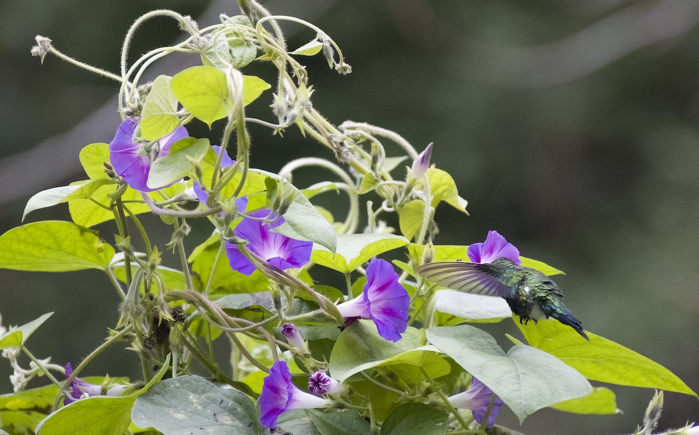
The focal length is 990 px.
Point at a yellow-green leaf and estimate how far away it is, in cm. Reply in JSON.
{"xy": [355, 250], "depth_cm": 48.9}
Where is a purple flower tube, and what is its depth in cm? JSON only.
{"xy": [267, 245], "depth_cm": 49.2}
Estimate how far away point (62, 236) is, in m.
0.52
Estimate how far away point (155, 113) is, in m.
0.45
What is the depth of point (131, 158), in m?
0.47
